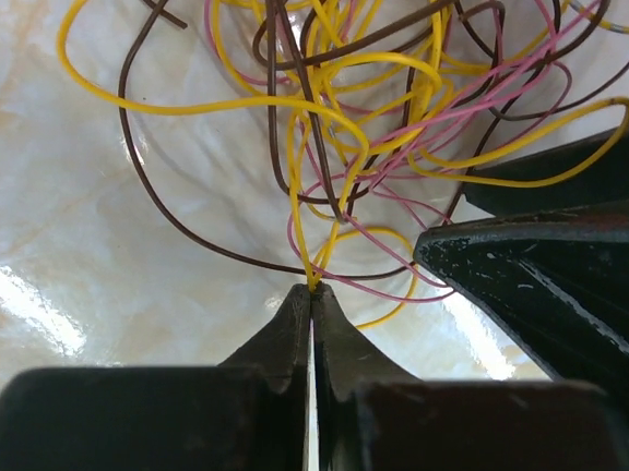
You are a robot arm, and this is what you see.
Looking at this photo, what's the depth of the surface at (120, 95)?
128 mm

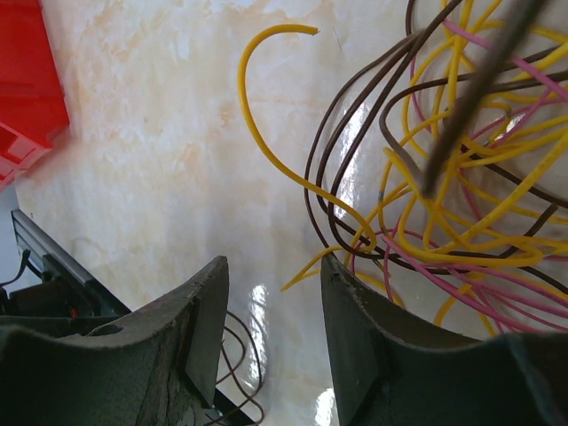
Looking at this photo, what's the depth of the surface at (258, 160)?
188 mm

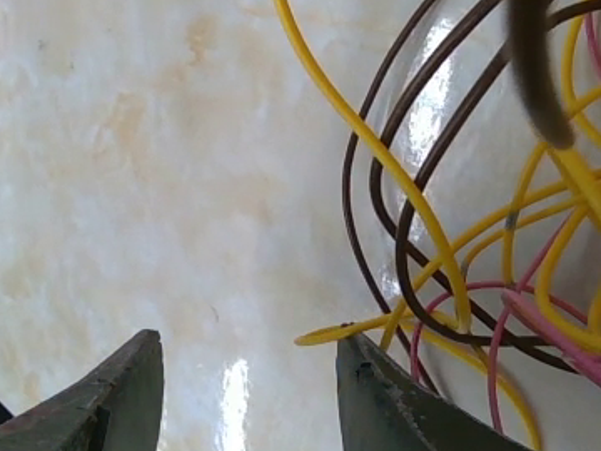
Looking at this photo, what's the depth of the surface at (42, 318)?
295 mm

